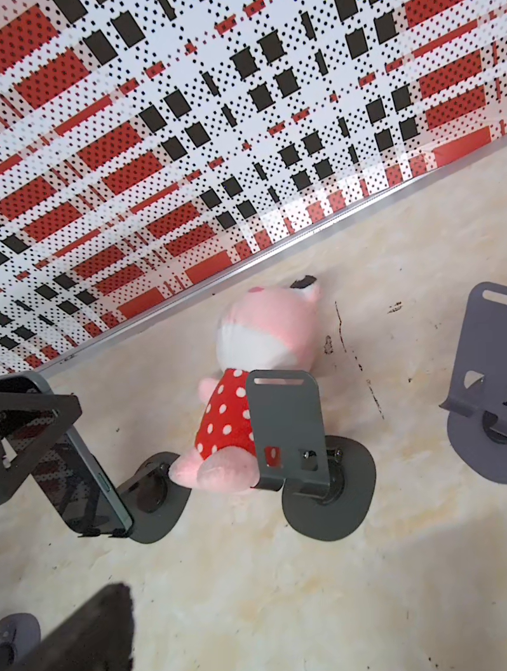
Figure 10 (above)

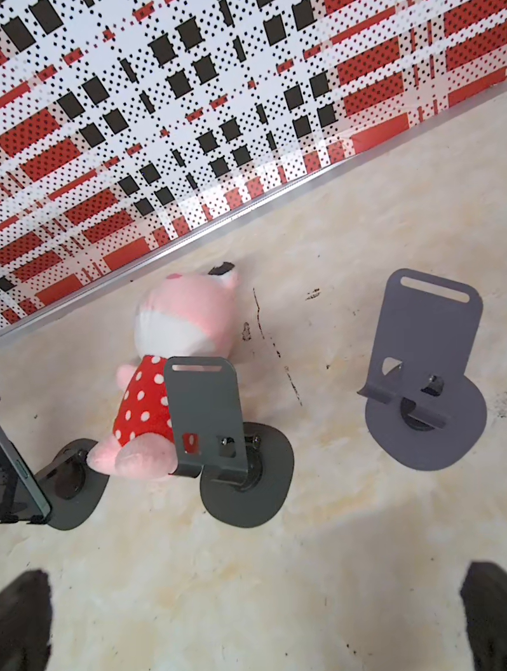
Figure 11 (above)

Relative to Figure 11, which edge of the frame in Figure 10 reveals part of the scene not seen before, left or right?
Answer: left
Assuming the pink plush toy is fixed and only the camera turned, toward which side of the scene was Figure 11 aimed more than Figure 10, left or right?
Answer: right
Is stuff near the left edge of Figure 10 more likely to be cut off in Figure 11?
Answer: yes
